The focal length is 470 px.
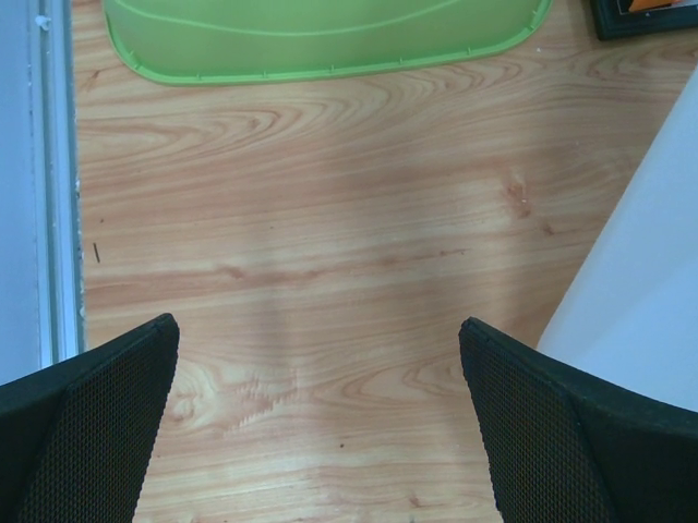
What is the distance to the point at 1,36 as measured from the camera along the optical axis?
1.223ft

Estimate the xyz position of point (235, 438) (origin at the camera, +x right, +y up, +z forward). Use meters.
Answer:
(-0.078, -0.121, 0.317)

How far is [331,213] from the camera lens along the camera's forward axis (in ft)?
1.126

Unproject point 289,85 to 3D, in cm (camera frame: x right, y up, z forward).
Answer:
(-4.6, 13.5, 35.9)

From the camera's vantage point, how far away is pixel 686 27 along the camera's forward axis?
35.7 cm

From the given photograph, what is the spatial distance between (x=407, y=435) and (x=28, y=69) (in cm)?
45.0

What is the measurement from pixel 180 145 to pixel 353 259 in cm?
15.8

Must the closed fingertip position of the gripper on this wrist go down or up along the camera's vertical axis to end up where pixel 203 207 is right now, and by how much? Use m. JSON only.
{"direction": "up", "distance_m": 0.060}

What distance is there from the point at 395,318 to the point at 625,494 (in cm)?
26.0

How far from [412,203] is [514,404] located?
9.68 inches

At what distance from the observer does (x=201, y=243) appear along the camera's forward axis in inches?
13.33

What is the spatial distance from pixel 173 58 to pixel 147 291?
0.172 metres

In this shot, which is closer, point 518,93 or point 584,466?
point 584,466

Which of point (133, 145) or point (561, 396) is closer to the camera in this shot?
point (561, 396)

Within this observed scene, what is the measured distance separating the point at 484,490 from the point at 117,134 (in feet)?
1.207

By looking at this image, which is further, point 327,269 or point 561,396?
point 327,269

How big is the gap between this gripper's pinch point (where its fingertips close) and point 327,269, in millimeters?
188

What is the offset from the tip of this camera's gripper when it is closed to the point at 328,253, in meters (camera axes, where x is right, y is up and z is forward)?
(-0.005, 0.026, 0.189)

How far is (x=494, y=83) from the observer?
36.0 centimetres

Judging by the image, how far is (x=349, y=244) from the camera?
33.9 centimetres

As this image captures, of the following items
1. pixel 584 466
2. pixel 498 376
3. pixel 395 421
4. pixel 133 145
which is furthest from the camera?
pixel 133 145

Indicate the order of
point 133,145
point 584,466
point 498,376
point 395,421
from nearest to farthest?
point 584,466 < point 498,376 < point 395,421 < point 133,145

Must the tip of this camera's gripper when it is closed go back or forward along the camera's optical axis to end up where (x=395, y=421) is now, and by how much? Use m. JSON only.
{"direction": "forward", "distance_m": 0.171}

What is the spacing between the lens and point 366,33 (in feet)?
1.078

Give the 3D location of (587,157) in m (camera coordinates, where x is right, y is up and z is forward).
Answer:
(0.172, 0.075, 0.351)

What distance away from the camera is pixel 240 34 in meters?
0.317

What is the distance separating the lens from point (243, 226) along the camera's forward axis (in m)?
0.341
